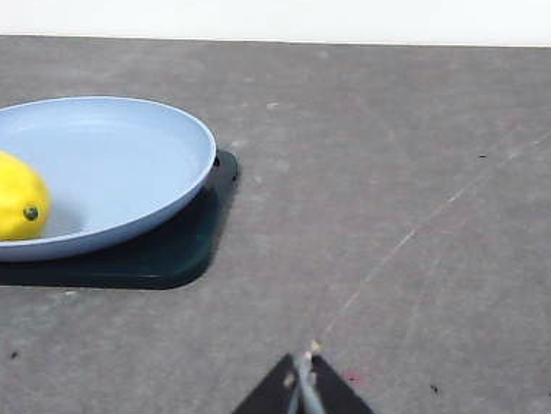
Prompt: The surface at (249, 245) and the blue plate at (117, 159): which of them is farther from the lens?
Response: blue plate at (117, 159)

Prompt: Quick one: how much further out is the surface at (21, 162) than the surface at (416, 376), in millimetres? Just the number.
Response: 79

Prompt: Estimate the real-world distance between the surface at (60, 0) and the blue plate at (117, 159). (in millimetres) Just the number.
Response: 375

